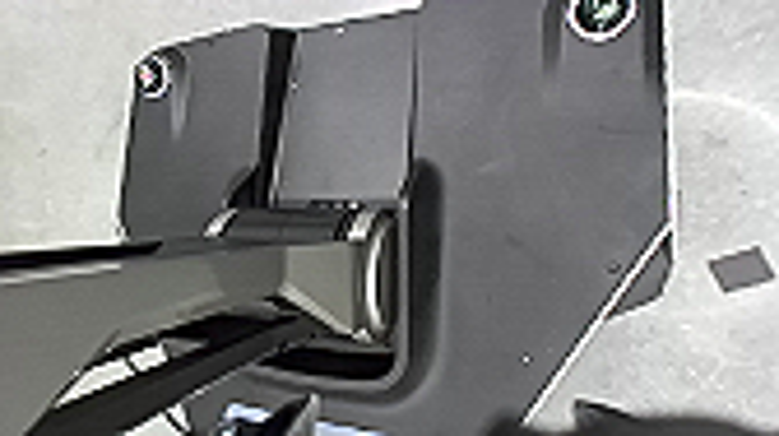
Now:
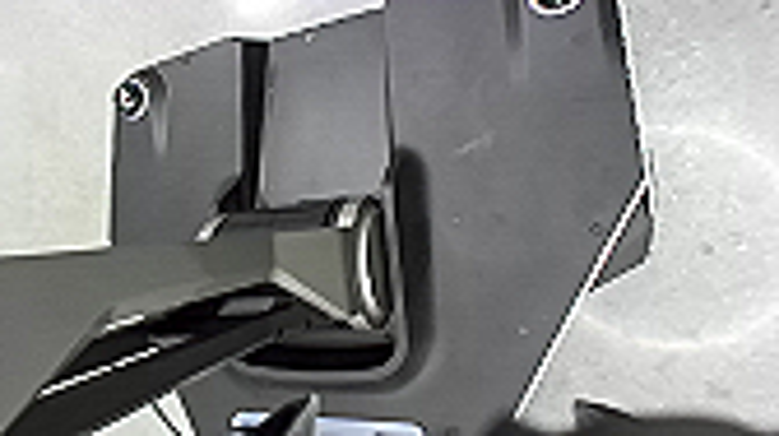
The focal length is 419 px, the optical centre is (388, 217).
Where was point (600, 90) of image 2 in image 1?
[633, 123]
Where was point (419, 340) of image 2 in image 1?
[419, 355]
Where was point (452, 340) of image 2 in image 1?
[453, 361]
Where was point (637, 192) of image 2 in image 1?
[660, 234]
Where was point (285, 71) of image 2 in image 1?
[310, 64]
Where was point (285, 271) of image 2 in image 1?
[293, 285]
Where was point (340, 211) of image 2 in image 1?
[354, 220]
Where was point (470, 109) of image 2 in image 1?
[497, 127]
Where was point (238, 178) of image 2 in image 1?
[253, 170]
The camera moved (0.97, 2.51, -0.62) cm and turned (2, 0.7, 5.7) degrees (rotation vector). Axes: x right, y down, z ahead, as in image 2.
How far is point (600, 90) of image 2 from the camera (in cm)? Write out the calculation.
In image 1: (633, 123)
Lens distortion: small
Corrected for the turn = (633, 123) rotated by (-2, -0.7, -5.7) degrees = (615, 116)
Shift in y = 116 - 90 = 26 px
Pixels from centre = 116 - 217 = -101 px
Depth = (focal length · move down - pixels from centre · move ahead) / shift = (419 · 2.51 - (-101) · (-0.62)) / 26 = (1051.69 - 62.62) / 26 = 989.07 / 26 = 38.0 cm
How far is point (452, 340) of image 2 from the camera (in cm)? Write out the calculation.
In image 1: (453, 361)
Lens distortion: small
Corrected for the turn = (453, 361) rotated by (-2, -0.7, -5.7) degrees = (463, 370)
Shift in y = 370 - 340 = 30 px
Pixels from centre = 370 - 217 = 153 px
Depth = (focal length · move down - pixels from centre · move ahead) / shift = (419 · 2.51 - 153 · (-0.62)) / 30 = (1051.69 - (-94.86)) / 30 = 1146.55 / 30 = 38.2 cm
